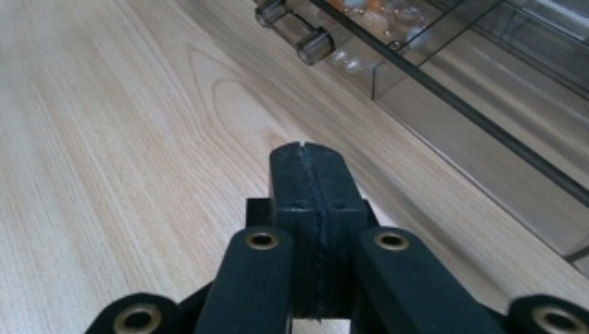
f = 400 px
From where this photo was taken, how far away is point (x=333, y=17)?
12.5 cm
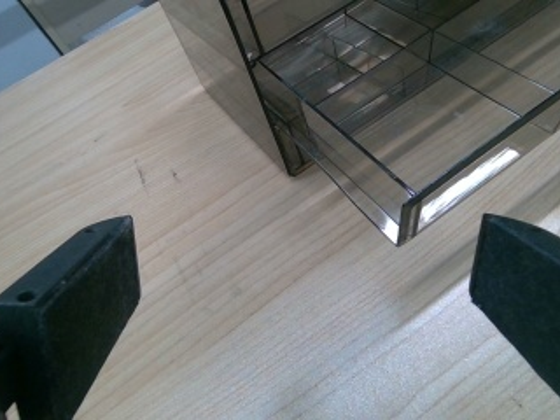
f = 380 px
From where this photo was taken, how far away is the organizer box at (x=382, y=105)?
21.6 cm
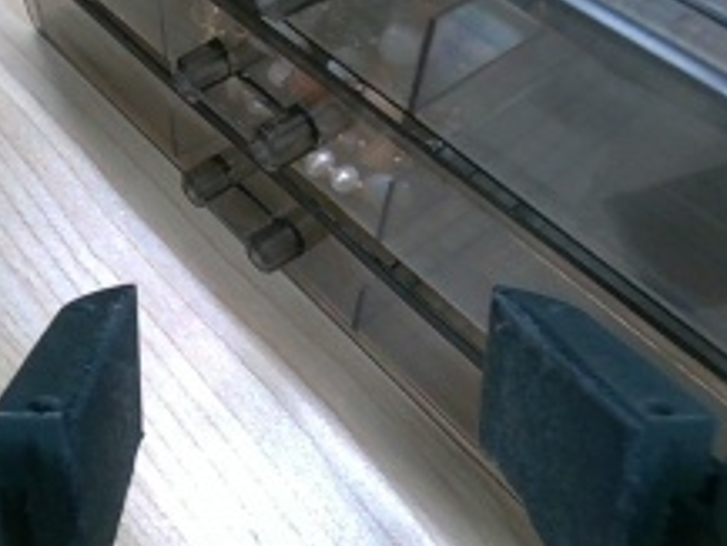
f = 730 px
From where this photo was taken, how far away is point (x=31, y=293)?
17.5 cm
